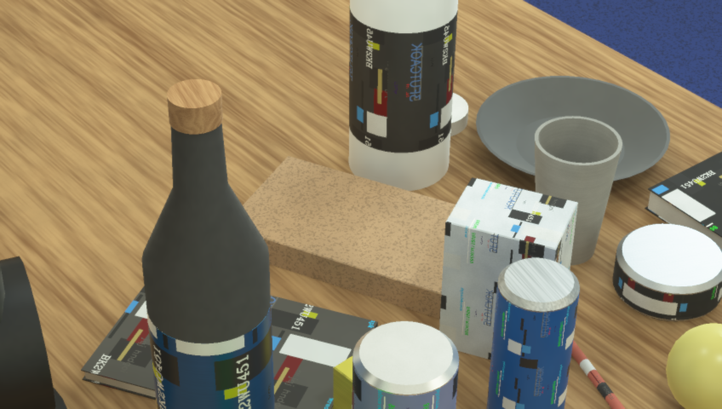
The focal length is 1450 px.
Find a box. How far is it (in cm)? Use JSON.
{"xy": [490, 245], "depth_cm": 100.7}
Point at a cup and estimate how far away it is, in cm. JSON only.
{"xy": [578, 176], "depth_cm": 109.5}
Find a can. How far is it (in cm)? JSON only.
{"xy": [668, 272], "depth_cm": 109.7}
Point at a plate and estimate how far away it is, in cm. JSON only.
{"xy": [566, 96], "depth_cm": 133.4}
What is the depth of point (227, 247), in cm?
83.4
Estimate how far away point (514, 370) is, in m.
0.950
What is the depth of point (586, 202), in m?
1.113
